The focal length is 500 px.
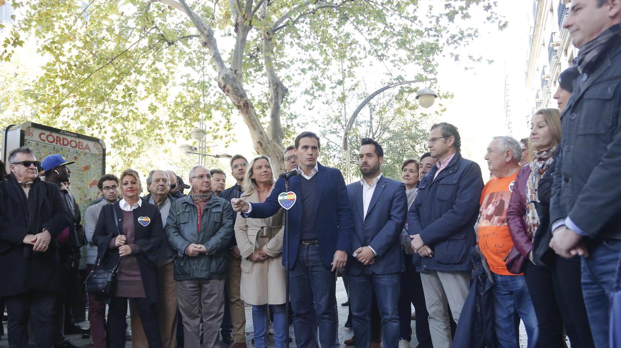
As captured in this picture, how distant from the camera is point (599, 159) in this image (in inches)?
92.5

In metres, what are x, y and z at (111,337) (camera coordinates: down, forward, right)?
(1.88, 5.76, -2.29)

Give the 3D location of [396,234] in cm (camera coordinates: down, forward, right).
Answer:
(64, 529, 91)

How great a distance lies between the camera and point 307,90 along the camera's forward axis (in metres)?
16.7

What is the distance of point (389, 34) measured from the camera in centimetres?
1524

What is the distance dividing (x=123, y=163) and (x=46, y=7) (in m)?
8.89

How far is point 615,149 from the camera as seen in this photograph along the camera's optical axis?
88.0 inches

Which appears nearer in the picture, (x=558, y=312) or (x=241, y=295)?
(x=558, y=312)

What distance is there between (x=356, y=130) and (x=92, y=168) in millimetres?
14167

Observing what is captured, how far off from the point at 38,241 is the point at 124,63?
11.7m

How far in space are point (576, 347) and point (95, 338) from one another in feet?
16.3

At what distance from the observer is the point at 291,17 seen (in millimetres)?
14273

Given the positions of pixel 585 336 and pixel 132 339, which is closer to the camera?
pixel 585 336

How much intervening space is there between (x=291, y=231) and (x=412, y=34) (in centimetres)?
1084

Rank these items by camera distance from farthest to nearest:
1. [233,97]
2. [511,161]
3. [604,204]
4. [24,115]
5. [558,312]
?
[24,115] → [233,97] → [511,161] → [558,312] → [604,204]

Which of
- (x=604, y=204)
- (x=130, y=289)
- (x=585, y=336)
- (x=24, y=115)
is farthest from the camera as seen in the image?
(x=24, y=115)

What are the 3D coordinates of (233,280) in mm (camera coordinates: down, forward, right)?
(1425, 6680, -1023)

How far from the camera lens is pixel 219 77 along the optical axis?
12992mm

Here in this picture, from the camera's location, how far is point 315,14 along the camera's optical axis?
1441 cm

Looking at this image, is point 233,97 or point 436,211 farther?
point 233,97

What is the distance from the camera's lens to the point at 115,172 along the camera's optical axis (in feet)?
91.4

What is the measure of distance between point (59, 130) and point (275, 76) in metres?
6.98

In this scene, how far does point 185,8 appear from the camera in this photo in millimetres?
13227
